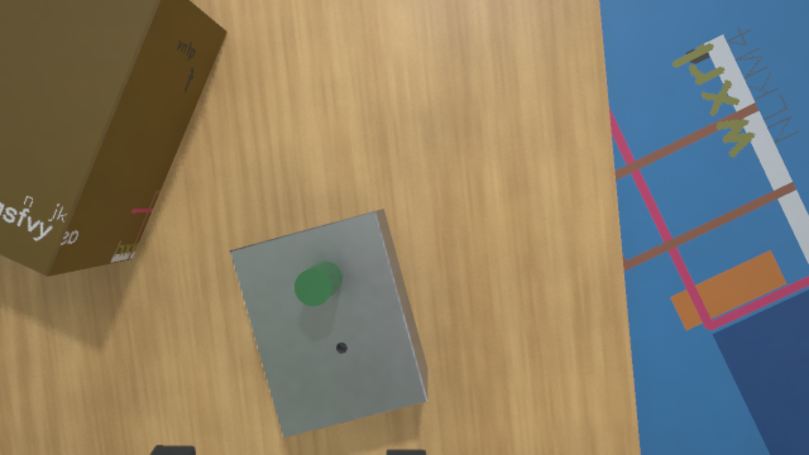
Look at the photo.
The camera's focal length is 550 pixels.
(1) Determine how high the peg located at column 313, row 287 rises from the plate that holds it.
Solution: 21 mm
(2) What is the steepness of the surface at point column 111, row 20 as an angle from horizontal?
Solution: 0°
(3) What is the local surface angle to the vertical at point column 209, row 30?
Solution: 0°
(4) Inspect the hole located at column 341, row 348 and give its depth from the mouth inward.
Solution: 7 mm
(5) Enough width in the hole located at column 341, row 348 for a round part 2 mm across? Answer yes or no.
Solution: yes
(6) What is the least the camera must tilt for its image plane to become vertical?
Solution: 86°
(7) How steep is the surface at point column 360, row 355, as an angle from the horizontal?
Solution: 0°
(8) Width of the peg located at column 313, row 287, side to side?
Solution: 12 mm
